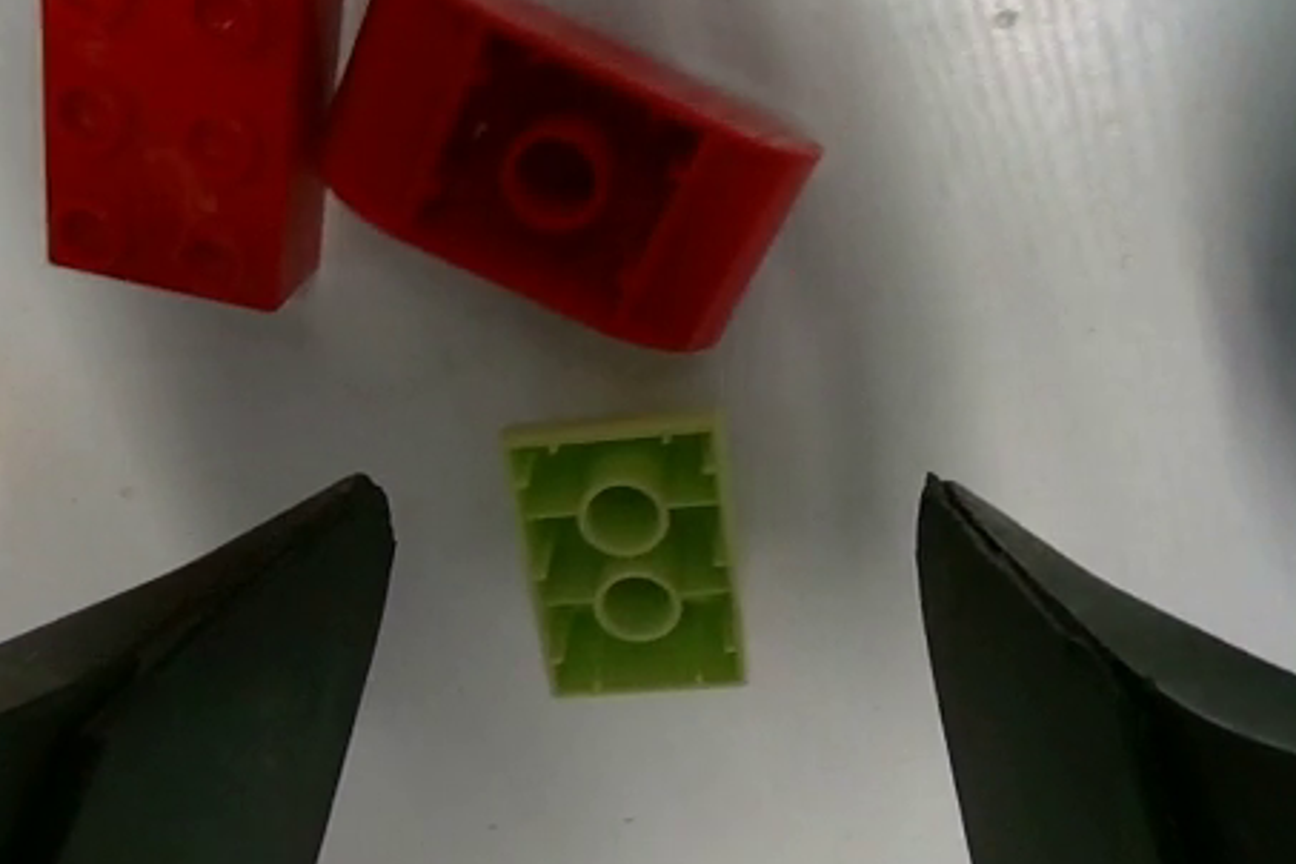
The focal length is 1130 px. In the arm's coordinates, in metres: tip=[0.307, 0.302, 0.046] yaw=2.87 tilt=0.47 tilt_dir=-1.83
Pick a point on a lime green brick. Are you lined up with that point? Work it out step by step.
Lime green brick: pixel (625, 553)
Spot straight below the gripper: (655, 456)
Offset right in the picture ≈ -0.005 m
Offset up in the picture ≈ -0.015 m
Picture right, in the arm's axes = (cos(yaw), sin(yaw)) = (cos(2.87), sin(2.87)) = (-0.963, 0.268)
Picture up, in the arm's axes = (-sin(yaw), cos(yaw)) = (-0.268, -0.963)
Move = offset right · picture right + offset up · picture up = -0.005 · (-0.963, 0.268) + (-0.015) · (-0.268, -0.963) = (0.009, 0.013) m
Goal = tip + move = (0.307, 0.302) + (0.009, 0.013) = (0.316, 0.315) m
Length of the move = √(0.009² + 0.013²) = 0.016 m
Lined up (within 0.02 m)? 0.016 < 0.02, so yes
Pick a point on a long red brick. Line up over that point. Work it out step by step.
Long red brick: pixel (184, 24)
Spot straight below the gripper: (655, 456)
Offset right in the picture ≈ -0.057 m
Offset up in the picture ≈ 0.060 m
Picture right, in the arm's axes = (cos(yaw), sin(yaw)) = (cos(2.87), sin(2.87)) = (-0.963, 0.268)
Picture up, in the arm's axes = (-sin(yaw), cos(yaw)) = (-0.268, -0.963)
Move = offset right · picture right + offset up · picture up = -0.057 · (-0.963, 0.268) + 0.060 · (-0.268, -0.963) = (0.039, -0.073) m
Goal = tip + move = (0.307, 0.302) + (0.039, -0.073) = (0.346, 0.229) m
Length of the move = √(0.039² + (-0.073)²) = 0.083 m
Lined up before moving (within 0.02 m)? 0.083 ≥ 0.02, so no
